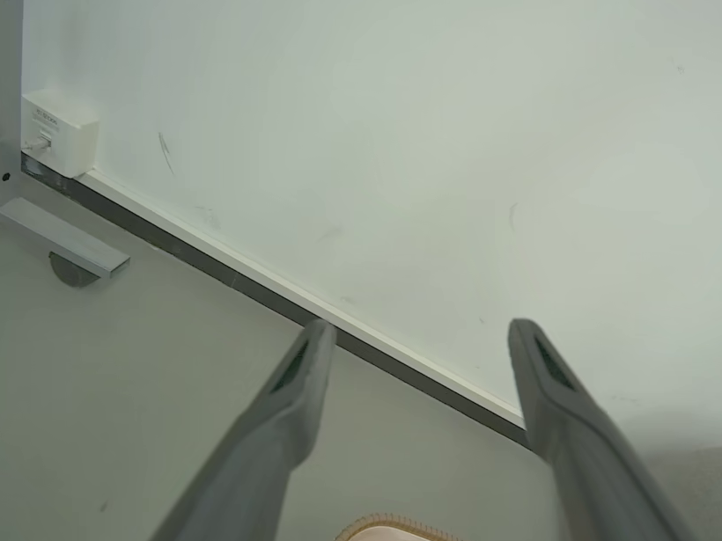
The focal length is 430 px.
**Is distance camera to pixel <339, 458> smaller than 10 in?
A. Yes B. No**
B

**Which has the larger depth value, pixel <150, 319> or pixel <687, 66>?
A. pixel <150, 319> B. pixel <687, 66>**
A

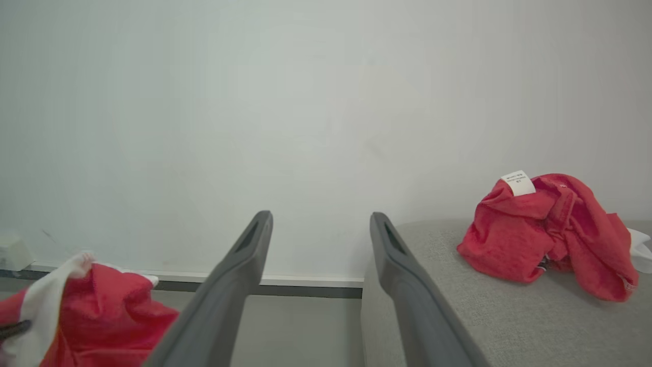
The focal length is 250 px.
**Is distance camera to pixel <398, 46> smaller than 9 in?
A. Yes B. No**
B

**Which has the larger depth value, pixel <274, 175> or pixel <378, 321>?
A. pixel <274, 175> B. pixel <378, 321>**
A

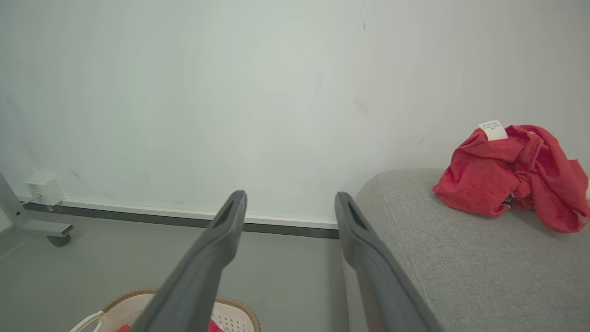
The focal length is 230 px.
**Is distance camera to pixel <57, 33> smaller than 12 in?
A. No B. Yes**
A

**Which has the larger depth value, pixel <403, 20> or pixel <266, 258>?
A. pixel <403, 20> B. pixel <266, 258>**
B

